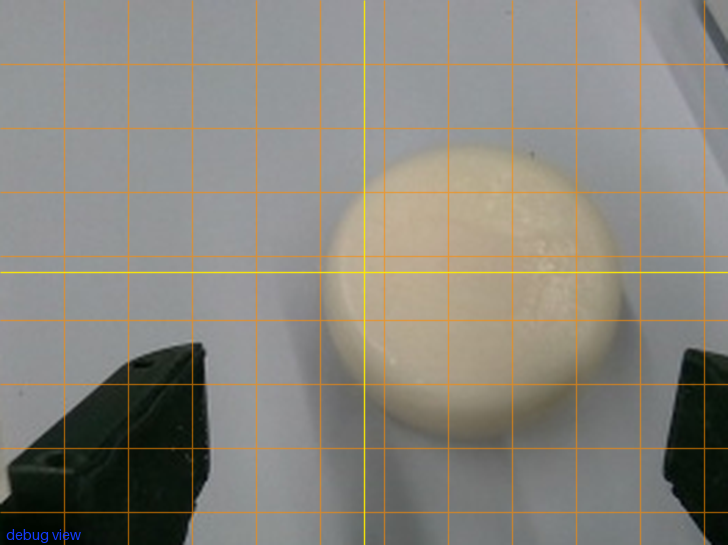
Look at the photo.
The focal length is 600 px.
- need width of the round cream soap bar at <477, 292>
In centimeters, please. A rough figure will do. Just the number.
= 6
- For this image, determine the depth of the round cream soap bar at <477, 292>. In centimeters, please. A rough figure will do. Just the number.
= 12
